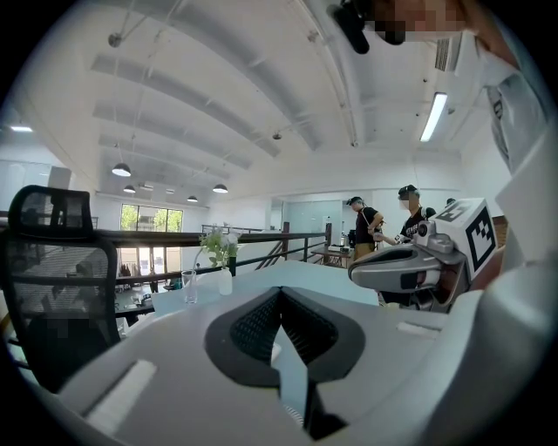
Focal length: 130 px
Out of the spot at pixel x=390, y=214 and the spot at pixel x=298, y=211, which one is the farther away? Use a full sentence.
Looking at the spot at pixel x=390, y=214 and the spot at pixel x=298, y=211, the one further back is the spot at pixel x=298, y=211.
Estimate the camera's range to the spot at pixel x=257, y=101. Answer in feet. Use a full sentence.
The distance from the camera to the spot at pixel x=257, y=101 comes out to 7.2 feet.
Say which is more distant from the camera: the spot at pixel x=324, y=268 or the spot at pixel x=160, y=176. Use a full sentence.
Comparing how far the spot at pixel x=324, y=268 and the spot at pixel x=160, y=176 are from the camera, the farther is the spot at pixel x=160, y=176.
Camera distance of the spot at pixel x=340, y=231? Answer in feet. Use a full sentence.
In this image, the depth of the spot at pixel x=340, y=231 is roughly 15.1 feet.
